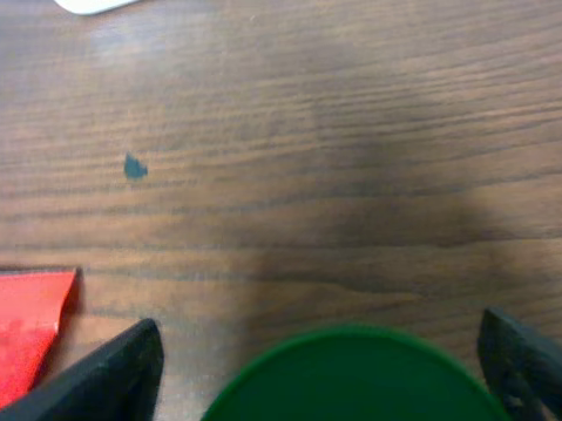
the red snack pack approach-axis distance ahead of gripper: 5.0 cm
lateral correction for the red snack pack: left
